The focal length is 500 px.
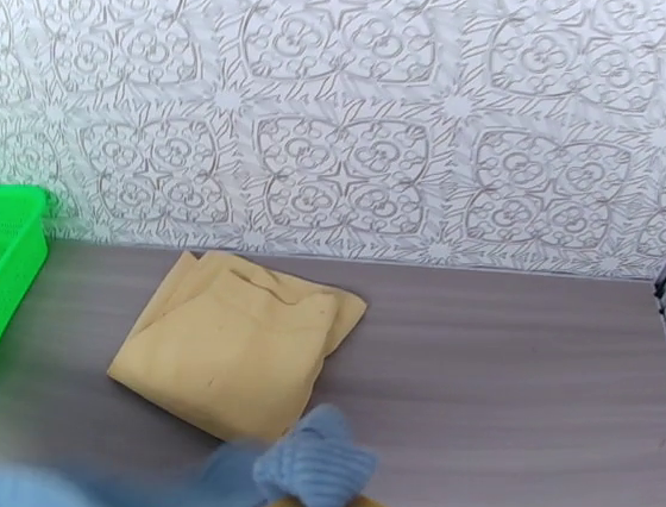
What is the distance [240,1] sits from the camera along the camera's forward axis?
432 mm

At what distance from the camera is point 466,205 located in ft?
1.89

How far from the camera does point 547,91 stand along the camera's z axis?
45.4cm

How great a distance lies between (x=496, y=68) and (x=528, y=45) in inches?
1.64

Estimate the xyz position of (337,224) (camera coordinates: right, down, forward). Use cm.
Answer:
(0.5, -3.6, 62.1)

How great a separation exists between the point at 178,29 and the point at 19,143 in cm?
31.7

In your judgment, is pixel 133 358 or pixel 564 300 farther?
pixel 564 300

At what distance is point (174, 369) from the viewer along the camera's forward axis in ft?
1.63

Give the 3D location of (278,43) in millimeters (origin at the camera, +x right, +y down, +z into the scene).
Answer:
(-53, -208, 463)

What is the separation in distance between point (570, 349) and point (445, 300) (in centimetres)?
16.3

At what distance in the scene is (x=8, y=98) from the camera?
52.8 centimetres

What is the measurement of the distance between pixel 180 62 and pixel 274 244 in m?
0.27

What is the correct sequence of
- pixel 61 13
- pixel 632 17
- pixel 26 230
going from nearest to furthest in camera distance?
pixel 632 17 → pixel 61 13 → pixel 26 230

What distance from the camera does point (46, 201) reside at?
2.156ft

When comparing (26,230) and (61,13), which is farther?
(26,230)

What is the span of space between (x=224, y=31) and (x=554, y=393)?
0.51 meters

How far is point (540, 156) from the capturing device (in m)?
0.51

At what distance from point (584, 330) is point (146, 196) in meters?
0.58

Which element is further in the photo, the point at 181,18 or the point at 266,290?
the point at 266,290

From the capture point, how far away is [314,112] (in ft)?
1.69

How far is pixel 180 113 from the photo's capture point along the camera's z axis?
1.746 ft

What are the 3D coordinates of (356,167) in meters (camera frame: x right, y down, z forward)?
(0.026, -0.097, 0.559)

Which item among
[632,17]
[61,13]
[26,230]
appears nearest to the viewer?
[632,17]
